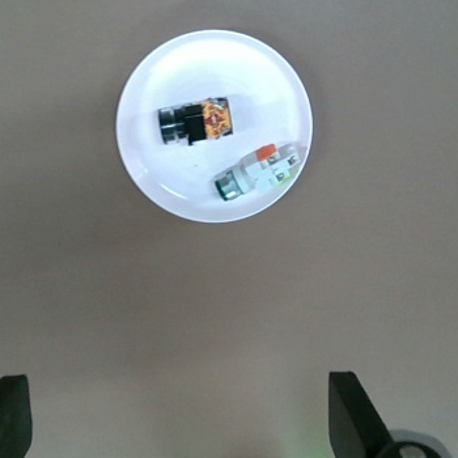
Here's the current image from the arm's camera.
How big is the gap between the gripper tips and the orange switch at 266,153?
350 millimeters

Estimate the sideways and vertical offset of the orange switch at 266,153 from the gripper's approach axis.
66 millimeters to the right, 64 millimeters up

